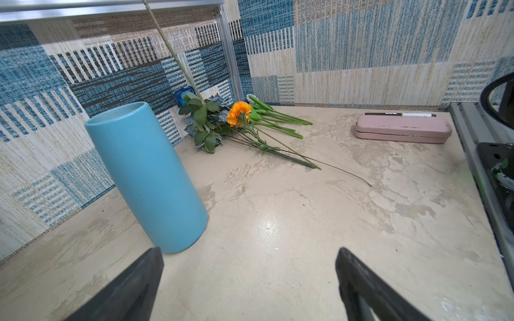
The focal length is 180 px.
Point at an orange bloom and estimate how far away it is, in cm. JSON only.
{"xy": [240, 107], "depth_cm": 49.1}
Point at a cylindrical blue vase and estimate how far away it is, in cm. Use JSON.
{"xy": [145, 168], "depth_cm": 23.1}
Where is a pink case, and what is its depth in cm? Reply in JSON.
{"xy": [400, 128], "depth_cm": 39.8}
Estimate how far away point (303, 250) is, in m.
0.262
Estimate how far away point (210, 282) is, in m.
0.254
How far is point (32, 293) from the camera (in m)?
0.297
